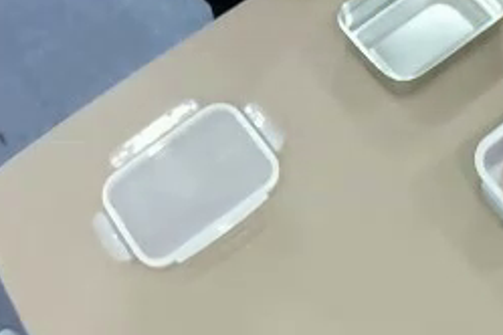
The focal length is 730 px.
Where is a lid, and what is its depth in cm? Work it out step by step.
Location: (203, 168)
Opposite edges: (116, 230), (265, 122)
Size in the image = sqrt((265 - 116)**2 + (230 - 122)**2) = 184 px
Actual size ~ 20.5 cm
Depth = focal length * actual size / size in the image = 730 * 20.5 / 184 = 81.3 cm
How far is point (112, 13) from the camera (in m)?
1.967
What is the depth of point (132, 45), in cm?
192.6
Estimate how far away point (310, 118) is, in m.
0.825
